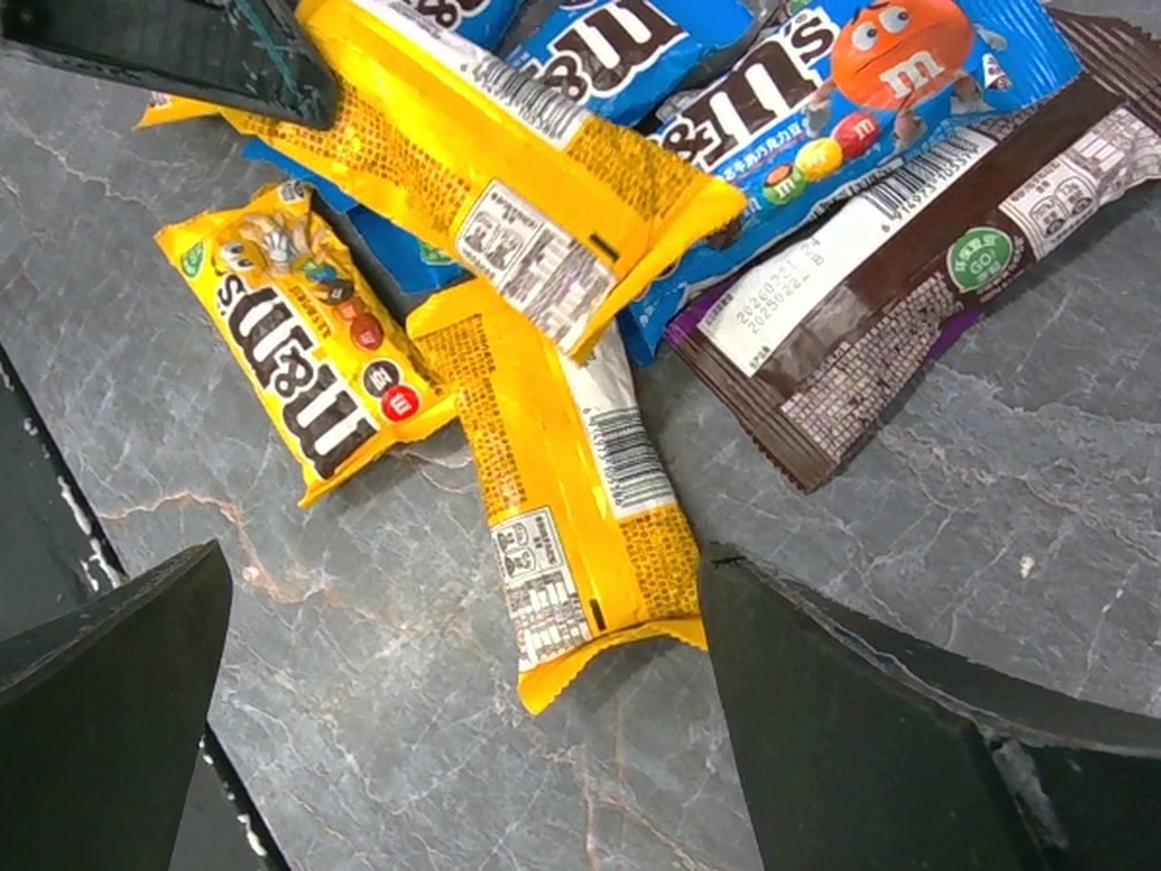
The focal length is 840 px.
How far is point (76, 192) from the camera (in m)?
0.37
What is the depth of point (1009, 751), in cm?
6.5
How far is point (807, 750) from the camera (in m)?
0.10
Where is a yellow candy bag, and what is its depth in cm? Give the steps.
Location: (351, 395)
Edges: (240, 365), (372, 292)
Apparent span = √((372 − 240)² + (365 − 292)²) = 151 px
True span ≈ 5.2 cm
Distance = focal length × true span ÷ apparent span = 840 × 5.2 ÷ 151 = 28.9 cm
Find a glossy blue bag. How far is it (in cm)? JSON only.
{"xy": [875, 72], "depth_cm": 20.7}
